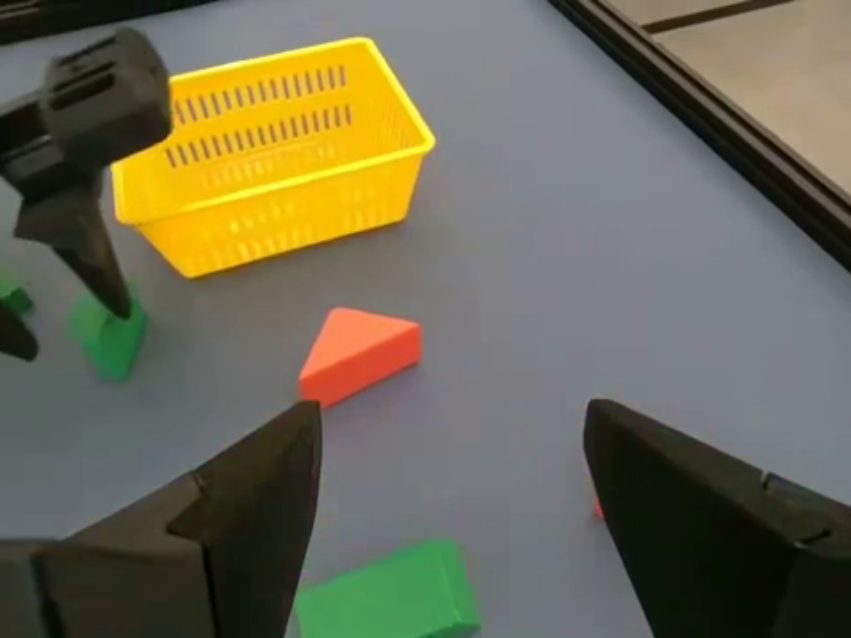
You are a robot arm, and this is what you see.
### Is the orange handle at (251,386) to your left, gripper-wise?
Can't see any orange handle.

### Quick sanity check: is the salmon triangle at (358,344) closer than 0.31 m to the end effector tips?
Yes.

